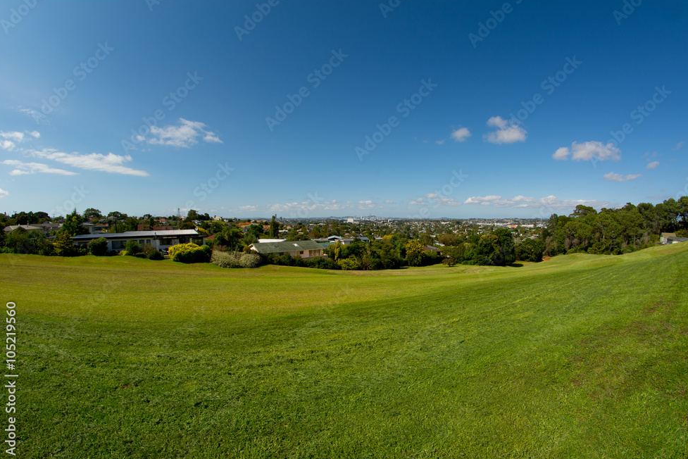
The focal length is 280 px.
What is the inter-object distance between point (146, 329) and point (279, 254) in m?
31.3

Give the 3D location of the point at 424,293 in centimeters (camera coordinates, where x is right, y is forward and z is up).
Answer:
(380, 1317, -308)

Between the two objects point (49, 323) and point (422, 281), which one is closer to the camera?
point (49, 323)

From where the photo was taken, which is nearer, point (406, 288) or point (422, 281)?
point (406, 288)

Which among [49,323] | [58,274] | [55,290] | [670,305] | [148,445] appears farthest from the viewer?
[58,274]

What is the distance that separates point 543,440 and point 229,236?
44661 millimetres

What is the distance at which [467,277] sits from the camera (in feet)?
70.2

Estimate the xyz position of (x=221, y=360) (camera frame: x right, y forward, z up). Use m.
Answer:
(-2.59, 5.98, -2.81)

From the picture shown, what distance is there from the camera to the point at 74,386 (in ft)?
15.6

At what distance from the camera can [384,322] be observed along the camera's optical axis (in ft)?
28.2

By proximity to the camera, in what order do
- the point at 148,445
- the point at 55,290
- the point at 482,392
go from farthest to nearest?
1. the point at 55,290
2. the point at 482,392
3. the point at 148,445

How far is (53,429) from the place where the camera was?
382 cm

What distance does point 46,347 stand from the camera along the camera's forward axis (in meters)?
6.24

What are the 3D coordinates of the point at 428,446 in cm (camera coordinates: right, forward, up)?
(111, 364, -285)

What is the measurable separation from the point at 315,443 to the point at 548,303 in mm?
8671

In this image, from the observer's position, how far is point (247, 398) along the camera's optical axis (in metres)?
4.64

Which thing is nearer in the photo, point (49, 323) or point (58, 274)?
point (49, 323)

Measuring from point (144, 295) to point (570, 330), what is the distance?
53.9 ft

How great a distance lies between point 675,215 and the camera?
208 ft

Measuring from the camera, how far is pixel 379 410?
14.1 ft

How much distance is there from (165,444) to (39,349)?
4867 mm

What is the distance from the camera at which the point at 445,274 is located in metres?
26.3

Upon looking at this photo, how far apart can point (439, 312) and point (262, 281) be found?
45.4 ft
